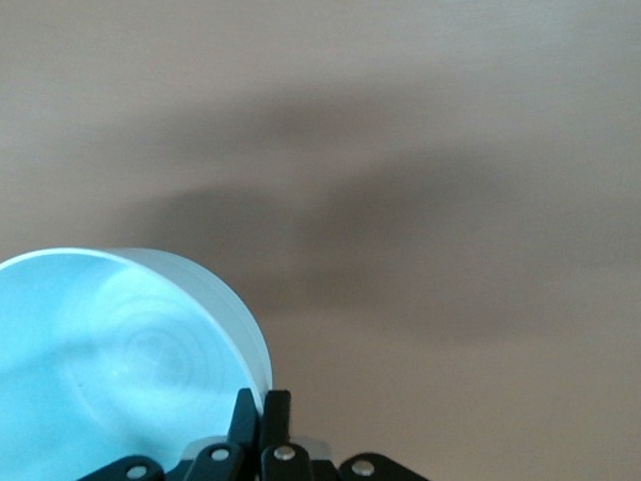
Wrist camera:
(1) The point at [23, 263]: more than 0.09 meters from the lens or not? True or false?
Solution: True.
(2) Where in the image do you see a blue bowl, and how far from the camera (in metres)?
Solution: [95, 377], 0.21 meters
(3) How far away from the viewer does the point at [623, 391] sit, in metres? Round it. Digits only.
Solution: 0.29
